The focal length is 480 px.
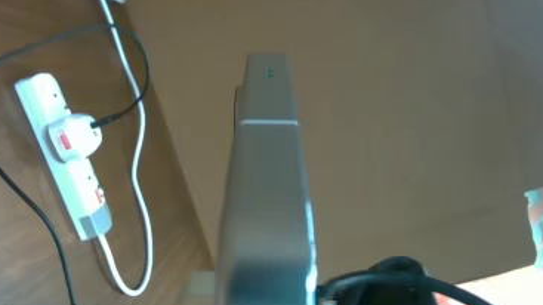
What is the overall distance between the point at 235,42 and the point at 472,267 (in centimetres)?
64.5

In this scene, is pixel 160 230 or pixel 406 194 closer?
pixel 160 230

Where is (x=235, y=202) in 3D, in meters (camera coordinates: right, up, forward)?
(-0.005, -0.007, 0.066)

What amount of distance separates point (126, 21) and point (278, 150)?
3.068ft

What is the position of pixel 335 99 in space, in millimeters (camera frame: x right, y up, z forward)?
(120, 98, 928)

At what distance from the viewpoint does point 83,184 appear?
578mm

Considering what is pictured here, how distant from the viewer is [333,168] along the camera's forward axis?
37.33 inches

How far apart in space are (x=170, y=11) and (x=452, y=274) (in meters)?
0.764

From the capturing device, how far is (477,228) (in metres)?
0.936

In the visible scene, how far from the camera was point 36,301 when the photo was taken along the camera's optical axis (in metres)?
0.472

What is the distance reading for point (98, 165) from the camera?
67.1 centimetres

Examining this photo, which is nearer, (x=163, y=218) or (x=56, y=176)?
(x=56, y=176)

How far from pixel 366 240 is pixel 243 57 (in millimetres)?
438

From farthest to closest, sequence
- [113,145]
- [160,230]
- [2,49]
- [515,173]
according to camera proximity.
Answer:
[515,173], [160,230], [113,145], [2,49]

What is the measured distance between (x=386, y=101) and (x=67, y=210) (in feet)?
1.973

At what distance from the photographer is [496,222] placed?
930 millimetres

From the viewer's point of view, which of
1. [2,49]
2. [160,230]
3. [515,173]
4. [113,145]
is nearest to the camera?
[2,49]

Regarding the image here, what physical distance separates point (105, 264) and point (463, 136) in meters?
0.670

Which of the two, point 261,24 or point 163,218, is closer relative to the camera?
point 163,218

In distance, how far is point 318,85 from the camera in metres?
0.928

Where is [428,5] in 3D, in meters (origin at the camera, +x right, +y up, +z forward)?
(0.279, 0.260, 0.881)

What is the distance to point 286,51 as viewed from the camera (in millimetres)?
929

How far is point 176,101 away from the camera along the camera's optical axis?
3.204 ft
